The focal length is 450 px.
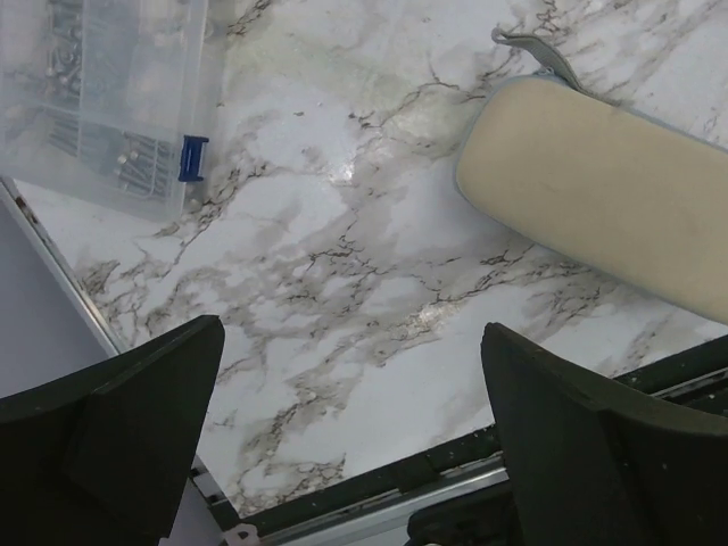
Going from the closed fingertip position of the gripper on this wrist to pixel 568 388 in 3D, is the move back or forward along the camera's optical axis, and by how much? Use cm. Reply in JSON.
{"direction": "back", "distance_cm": 6.1}

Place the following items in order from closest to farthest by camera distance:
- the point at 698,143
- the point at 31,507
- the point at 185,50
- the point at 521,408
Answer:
the point at 31,507 < the point at 521,408 < the point at 698,143 < the point at 185,50

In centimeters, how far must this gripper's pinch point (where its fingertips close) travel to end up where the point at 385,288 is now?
14.6

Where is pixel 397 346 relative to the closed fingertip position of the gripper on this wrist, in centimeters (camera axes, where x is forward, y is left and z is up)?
(15.4, -2.7, -2.7)

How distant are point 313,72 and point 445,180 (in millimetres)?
103

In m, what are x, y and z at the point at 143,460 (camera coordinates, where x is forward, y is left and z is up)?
(0.099, 0.050, -0.041)

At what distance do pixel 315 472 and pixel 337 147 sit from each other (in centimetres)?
24.3

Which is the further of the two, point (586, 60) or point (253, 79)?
point (253, 79)

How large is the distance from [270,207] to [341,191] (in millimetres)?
51

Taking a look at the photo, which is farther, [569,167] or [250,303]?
[250,303]

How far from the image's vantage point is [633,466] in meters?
0.064

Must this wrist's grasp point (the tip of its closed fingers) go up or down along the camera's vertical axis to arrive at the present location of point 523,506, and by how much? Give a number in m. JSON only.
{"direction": "down", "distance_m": 0.037}

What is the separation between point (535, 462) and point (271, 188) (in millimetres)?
239

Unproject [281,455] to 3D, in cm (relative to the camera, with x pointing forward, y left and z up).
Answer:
(34.7, 6.7, -13.9)

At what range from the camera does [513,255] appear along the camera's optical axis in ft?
0.889

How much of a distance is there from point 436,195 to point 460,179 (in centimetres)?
5.0

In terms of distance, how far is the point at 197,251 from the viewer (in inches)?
12.46

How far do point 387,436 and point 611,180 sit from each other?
8.77 inches

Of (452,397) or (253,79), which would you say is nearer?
(253,79)

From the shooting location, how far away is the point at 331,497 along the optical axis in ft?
1.152

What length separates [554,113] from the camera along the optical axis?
20.1 centimetres

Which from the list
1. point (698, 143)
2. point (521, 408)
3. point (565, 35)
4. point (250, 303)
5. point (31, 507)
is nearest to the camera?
point (31, 507)

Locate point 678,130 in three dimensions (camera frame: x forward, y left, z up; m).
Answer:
(0.237, -0.167, 0.080)

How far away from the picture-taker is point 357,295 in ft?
0.982

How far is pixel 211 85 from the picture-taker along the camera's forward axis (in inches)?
10.92

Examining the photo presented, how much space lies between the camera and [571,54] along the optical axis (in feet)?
0.780

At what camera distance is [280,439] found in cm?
34.4
